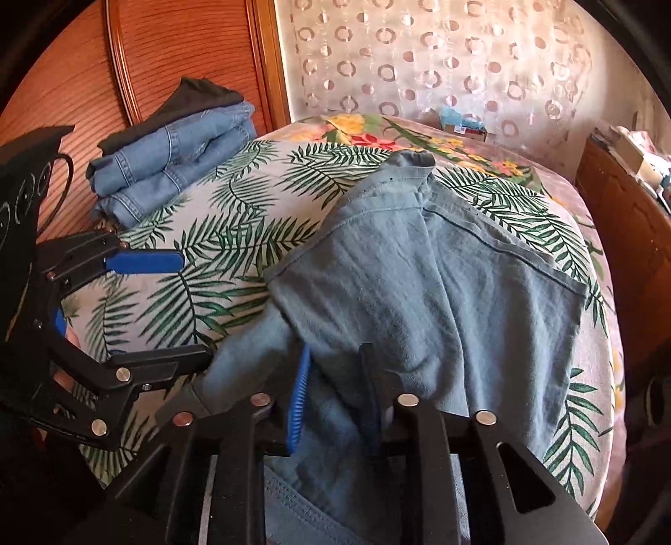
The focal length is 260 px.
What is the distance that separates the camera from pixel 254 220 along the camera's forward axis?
9.26 inches

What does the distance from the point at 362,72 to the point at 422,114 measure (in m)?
0.55

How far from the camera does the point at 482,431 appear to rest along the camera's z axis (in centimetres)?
6.1

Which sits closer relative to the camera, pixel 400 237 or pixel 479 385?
pixel 479 385

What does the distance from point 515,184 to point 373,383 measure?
32.7cm

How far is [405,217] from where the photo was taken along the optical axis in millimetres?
189

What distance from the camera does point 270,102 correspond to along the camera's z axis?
1056mm

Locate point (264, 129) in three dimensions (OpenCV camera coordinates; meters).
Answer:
(-0.346, -0.796, 1.109)

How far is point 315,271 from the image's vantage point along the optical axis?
15.3 centimetres

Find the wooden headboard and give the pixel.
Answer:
(63, 83)

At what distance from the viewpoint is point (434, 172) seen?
273 mm

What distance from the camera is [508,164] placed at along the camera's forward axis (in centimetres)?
85.2

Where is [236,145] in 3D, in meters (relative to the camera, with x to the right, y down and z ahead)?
(-0.149, -0.220, 0.340)

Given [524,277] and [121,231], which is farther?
[121,231]

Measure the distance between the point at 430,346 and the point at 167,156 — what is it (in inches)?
13.73

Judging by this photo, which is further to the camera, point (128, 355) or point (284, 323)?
point (284, 323)

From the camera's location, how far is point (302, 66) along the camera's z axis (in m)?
1.54

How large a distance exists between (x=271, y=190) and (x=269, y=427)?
253mm
